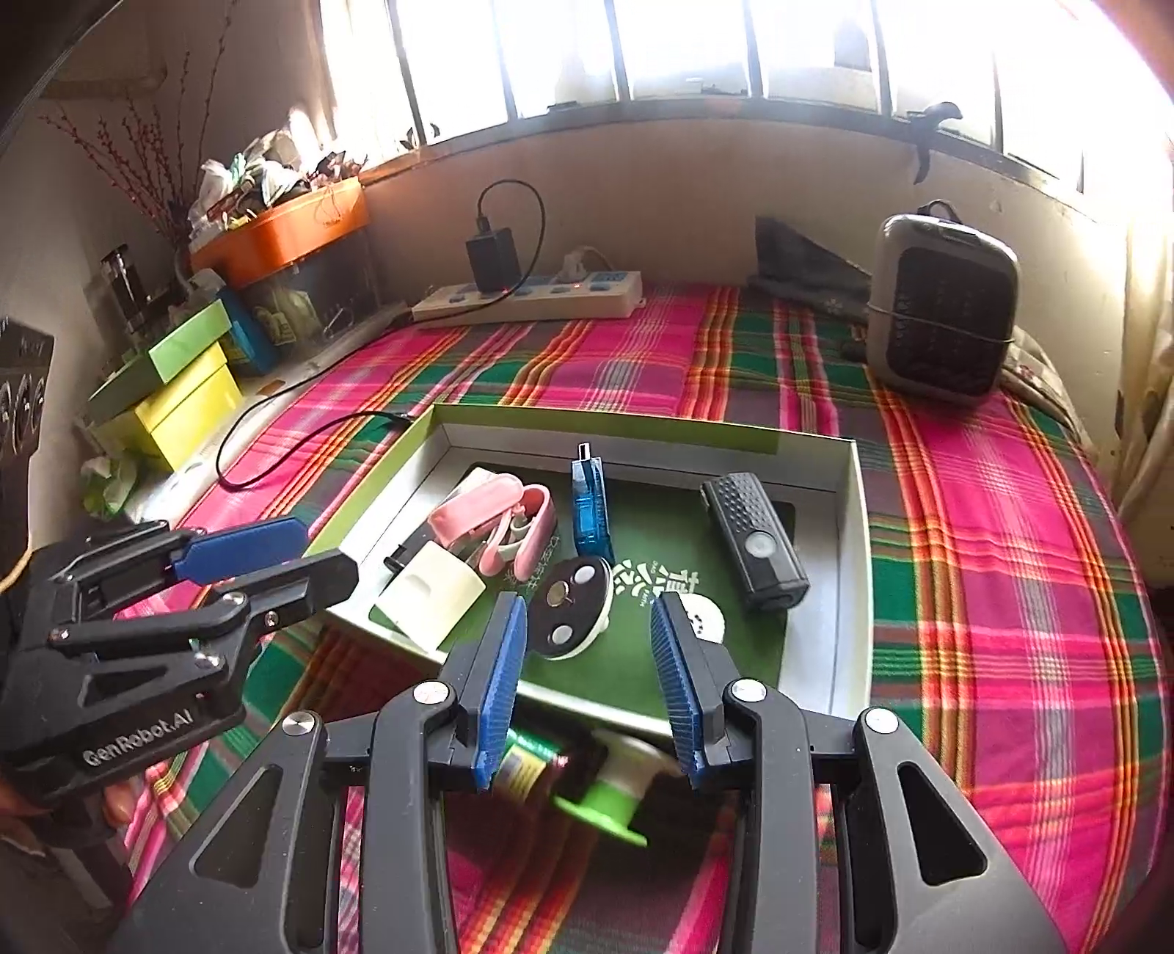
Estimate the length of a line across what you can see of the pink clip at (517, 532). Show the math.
Physical size: about 2.5 cm
Endpoints: (497, 522), (545, 546)
Size in pixels = sqrt((545 - 497)^2 + (546 - 522)^2) = 54 px
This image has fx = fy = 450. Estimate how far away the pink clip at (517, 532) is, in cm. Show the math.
Distance = focal length * physical size / size in pixels = 450 * 2.5 / 54 = 20.8 cm
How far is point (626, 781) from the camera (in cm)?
11.6
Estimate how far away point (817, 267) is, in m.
0.361
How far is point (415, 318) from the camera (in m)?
0.473
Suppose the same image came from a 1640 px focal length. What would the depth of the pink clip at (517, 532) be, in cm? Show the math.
Distance = focal length * physical size / size in pixels = 1640 * 2.5 / 54 = 75.9 cm
